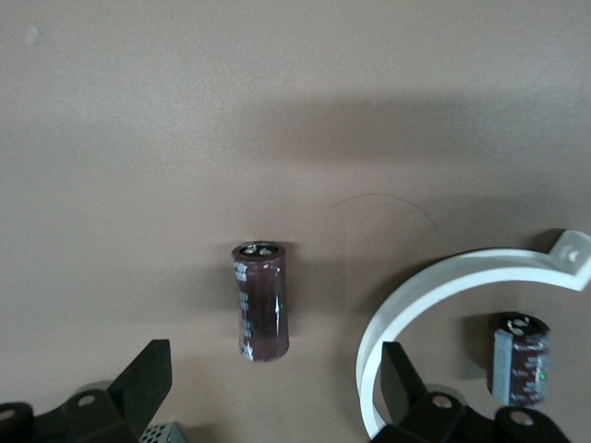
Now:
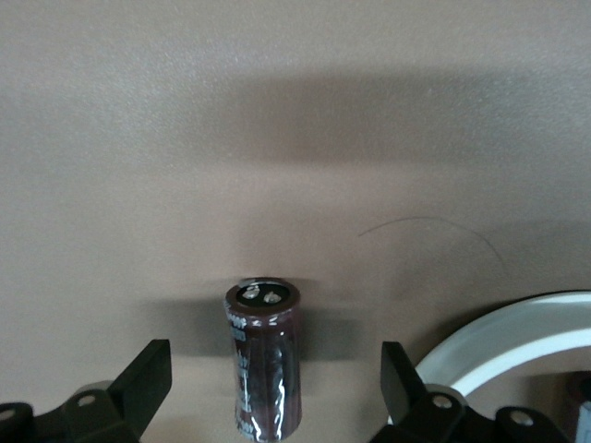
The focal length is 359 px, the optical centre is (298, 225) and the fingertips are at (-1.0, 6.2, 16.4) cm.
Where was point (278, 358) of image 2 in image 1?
[270, 294]
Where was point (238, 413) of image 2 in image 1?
[241, 341]
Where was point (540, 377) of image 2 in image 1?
[471, 318]
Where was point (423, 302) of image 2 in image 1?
[379, 259]
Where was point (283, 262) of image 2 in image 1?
[273, 229]
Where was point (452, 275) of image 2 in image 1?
[400, 237]
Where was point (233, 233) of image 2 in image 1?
[236, 208]
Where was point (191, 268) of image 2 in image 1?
[206, 235]
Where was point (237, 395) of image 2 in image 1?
[241, 327]
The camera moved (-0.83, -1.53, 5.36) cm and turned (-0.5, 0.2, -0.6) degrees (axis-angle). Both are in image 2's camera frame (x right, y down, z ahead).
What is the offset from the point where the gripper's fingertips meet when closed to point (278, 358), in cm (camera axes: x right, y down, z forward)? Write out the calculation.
In image 1: (270, 294)
Lens distortion: small
Without the rotation = (270, 294) rotated by (0.5, -0.2, 0.6) degrees = (268, 290)
Parallax in y = 290 - 358 = -68 px
Pixels from centre = 290 - 225 = 65 px
Depth = (focal length · move down - pixels from centre · move ahead) / parallax = (359 · (-1.53) - 65 · 5.36) / (-68) = (-549.27 - 348.4) / (-68) = -897.67 / (-68) = 13.2 cm
Right of the camera = (x - centre x) · depth / focal length = (278 - 298) · 13.2 / 359 = -0.7 cm
Down from the camera = (y - centre y) · depth / focal length = (358 - 225) · 13.2 / 359 = 4.9 cm
From the fingertips = (right, down, depth) - fingertips = (-0.7, 4.9, 13.2) - (-1.0, 6.2, 16.4) = (0.3, -1.3, -3.2) cm
Would closing now pinch that exact spot? maybe
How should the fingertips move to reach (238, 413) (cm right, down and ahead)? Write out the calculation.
In image 1: (241, 341)
Lens distortion: small
Without the rotation = (241, 341) rotated by (0.5, -0.2, 0.6) degrees = (239, 337)
Parallax in y = 337 - 413 = -76 px
Pixels from centre = 337 - 225 = 112 px
Depth = (focal length · move down - pixels from centre · move ahead) / parallax = (359 · (-1.53) - 112 · 5.36) / (-76) = (-549.27 - 600.32) / (-76) = -1149.59 / (-76) = 15.1 cm
Right of the camera = (x - centre x) · depth / focal length = (238 - 298) · 15.1 / 359 = -2.5 cm
Down from the camera = (y - centre y) · depth / focal length = (413 - 225) · 15.1 / 359 = 7.9 cm
From the fingertips = (right, down, depth) - fingertips = (-2.5, 7.9, 15.1) - (-1.0, 6.2, 16.4) = (-1.5, 1.7, -1.3) cm
Would closing now pinch that exact spot? maybe
